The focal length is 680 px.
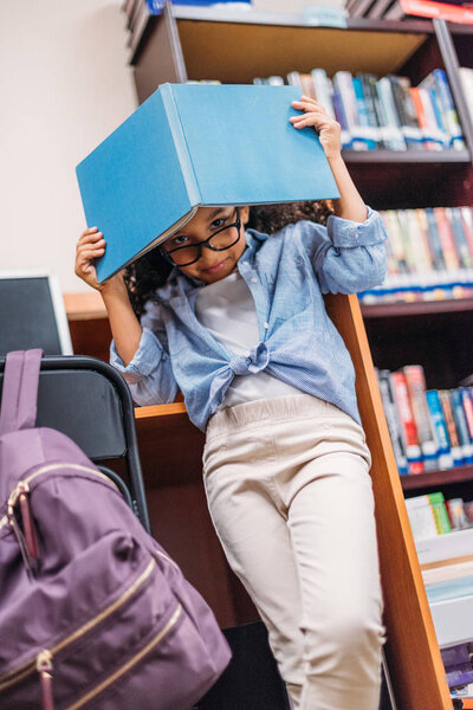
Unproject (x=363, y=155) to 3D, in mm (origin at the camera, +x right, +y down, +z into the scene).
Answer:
(319, -501, 1699)

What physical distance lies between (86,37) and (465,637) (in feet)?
6.11

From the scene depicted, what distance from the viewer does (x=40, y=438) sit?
2.72ft

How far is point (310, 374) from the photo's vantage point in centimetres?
110

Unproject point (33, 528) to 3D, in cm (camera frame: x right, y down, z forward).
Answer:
(-23, 19, 75)

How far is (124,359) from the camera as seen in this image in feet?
3.97

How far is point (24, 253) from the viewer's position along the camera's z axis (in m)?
1.79

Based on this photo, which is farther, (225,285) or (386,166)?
(386,166)

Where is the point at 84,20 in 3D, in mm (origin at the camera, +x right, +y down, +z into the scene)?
(-452, -995, 2014)

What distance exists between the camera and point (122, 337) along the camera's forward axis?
120cm

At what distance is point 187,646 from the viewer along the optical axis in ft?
2.47

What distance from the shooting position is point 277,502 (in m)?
1.08

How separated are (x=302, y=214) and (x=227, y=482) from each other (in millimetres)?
550

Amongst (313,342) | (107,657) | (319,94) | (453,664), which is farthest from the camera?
(319,94)

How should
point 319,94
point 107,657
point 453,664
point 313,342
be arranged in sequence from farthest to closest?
point 319,94, point 453,664, point 313,342, point 107,657

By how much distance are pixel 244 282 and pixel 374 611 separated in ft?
1.98

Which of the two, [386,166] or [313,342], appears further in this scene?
[386,166]

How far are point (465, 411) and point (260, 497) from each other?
80 centimetres

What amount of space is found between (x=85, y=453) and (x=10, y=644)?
29 cm

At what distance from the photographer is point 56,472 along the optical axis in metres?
0.78

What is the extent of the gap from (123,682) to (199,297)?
0.70m

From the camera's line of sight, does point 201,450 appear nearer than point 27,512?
No

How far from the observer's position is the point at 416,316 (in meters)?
1.74
